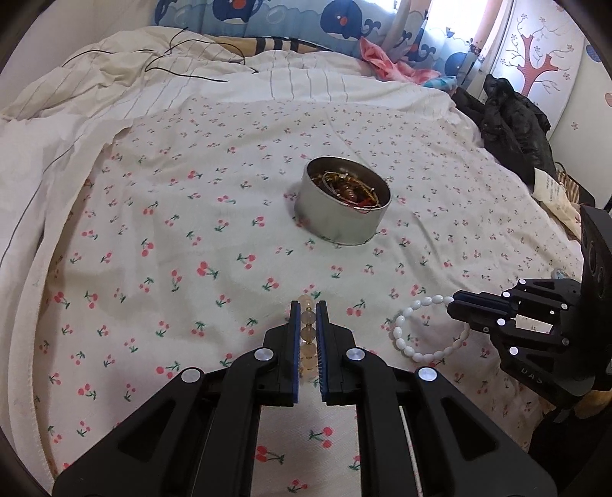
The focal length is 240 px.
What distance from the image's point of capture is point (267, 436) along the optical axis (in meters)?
0.109

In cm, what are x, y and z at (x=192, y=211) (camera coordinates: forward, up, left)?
(19.7, 3.4, 10.2)

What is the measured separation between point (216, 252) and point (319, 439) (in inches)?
6.36

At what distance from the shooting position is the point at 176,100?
37.9cm

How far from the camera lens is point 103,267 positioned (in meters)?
0.150

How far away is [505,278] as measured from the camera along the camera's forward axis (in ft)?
0.758

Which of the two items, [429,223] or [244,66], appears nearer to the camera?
[429,223]

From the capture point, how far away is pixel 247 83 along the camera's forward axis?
46.4cm

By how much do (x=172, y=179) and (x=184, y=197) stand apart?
76 mm

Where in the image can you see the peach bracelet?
(308,319)

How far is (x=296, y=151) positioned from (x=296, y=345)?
299 mm

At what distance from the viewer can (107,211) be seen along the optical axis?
0.186 metres

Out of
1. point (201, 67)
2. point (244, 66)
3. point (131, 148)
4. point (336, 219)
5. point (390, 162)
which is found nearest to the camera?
point (336, 219)

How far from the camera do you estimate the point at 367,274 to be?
0.688 feet

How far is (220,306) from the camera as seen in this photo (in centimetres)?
17.1

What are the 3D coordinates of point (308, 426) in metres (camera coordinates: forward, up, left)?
(0.117, -0.110, -0.002)

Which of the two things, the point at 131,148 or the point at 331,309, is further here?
the point at 131,148

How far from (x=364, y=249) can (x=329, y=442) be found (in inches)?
7.04
